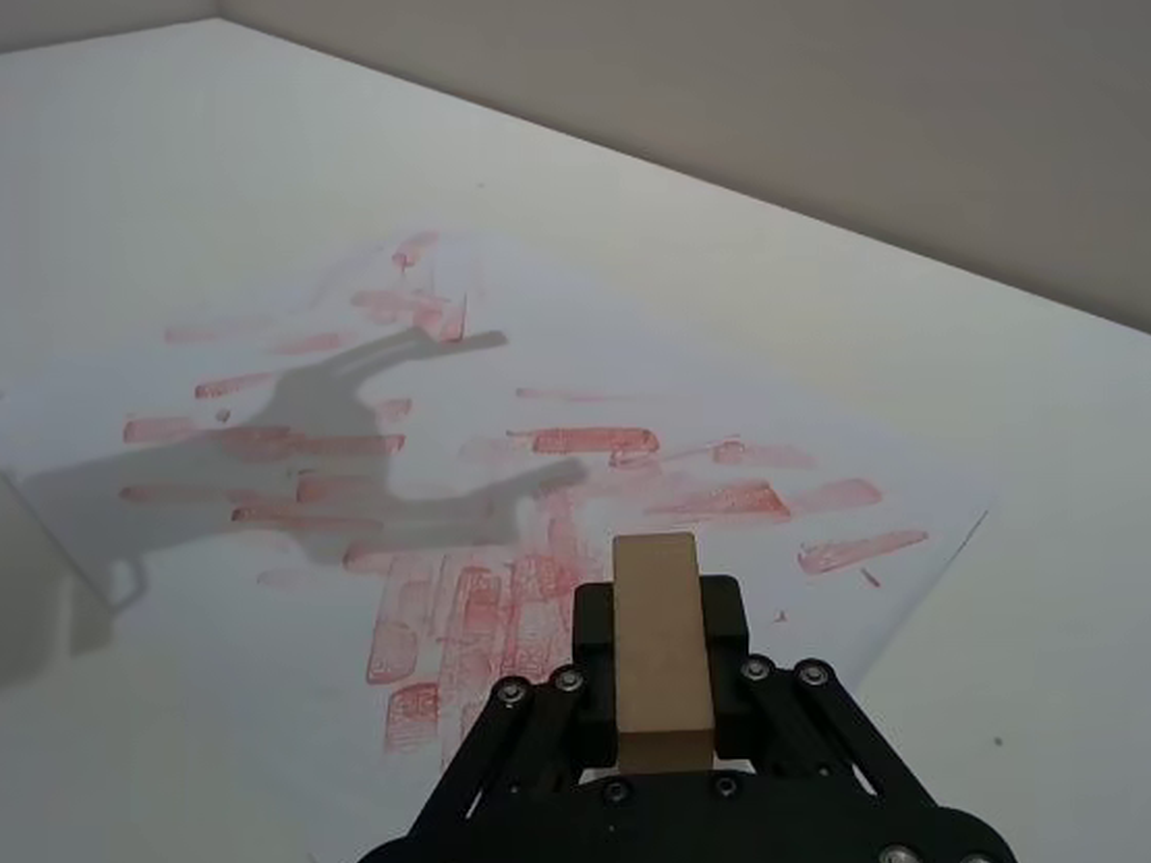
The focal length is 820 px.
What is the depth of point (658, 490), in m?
0.266
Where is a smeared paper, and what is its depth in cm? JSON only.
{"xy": [660, 372], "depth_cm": 31.9}
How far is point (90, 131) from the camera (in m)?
0.518
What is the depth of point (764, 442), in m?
0.288
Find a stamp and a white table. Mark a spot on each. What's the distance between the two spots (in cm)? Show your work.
Stamp: at (660, 698), depth ~ 14.2 cm
White table: at (1135, 519), depth ~ 26.4 cm
Gap in the image plane ~ 15.9 cm
Depth gap = 26.4 - 14.2 = 12.2 cm
Total distance = sqrt(gap in the image plane**2 + depth gap**2) = sqrt(15.9**2 + 12.2**2) = 20.0 cm
